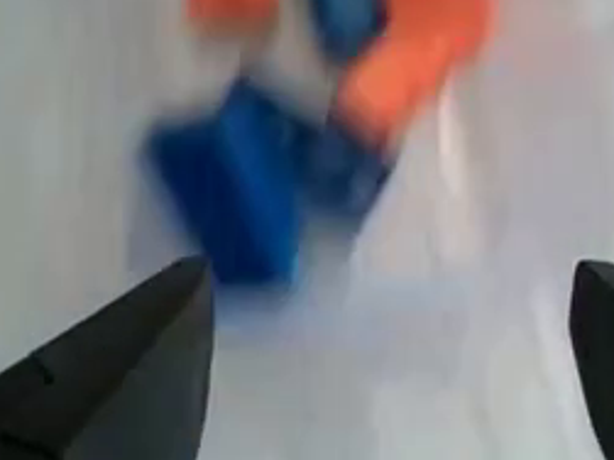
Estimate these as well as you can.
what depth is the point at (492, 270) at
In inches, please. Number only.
11.5

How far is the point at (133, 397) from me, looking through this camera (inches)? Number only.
2.9

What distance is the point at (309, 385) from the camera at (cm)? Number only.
28.9

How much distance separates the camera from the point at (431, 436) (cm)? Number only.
28.8

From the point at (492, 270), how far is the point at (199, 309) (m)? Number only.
0.217

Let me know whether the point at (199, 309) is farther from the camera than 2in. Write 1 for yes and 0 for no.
1

